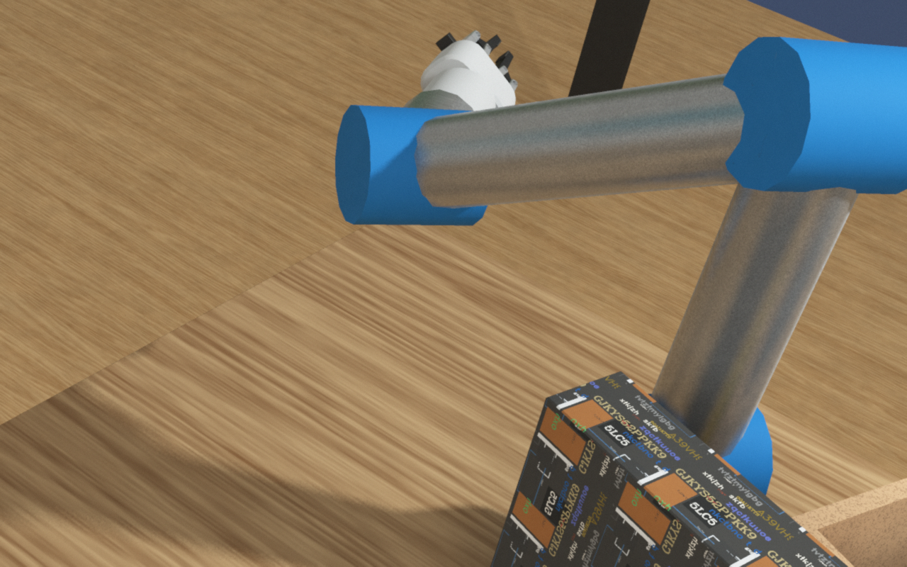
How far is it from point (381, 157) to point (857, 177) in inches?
12.29

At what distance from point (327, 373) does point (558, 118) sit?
0.387 m

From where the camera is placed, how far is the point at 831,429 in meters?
2.711

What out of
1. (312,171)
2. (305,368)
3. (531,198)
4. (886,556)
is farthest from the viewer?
(312,171)

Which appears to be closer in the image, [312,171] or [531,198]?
[531,198]

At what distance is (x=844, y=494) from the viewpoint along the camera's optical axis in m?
1.070

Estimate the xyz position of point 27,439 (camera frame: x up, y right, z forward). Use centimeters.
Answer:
(-11.7, -31.9, 91.4)

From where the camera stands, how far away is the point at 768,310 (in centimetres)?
71.7

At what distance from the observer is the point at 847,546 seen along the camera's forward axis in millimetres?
799

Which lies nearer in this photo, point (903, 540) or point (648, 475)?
point (648, 475)

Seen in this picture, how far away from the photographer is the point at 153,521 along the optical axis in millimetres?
874

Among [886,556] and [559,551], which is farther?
[886,556]

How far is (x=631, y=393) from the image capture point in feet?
2.068

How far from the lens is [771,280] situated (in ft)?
2.311

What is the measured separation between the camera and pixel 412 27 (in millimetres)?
4126

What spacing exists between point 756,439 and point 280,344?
448 mm

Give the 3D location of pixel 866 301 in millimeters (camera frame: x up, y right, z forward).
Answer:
(-48, 1094, 3229)

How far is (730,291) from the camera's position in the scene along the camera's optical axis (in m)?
0.720

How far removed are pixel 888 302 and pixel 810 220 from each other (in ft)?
8.993

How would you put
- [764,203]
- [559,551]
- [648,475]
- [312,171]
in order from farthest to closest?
[312,171] → [764,203] → [559,551] → [648,475]

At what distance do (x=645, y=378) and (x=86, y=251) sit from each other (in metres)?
1.808

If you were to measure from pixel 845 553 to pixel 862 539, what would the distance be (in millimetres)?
14

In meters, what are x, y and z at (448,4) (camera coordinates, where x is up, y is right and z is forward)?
(1.000, -0.017, 4.375)
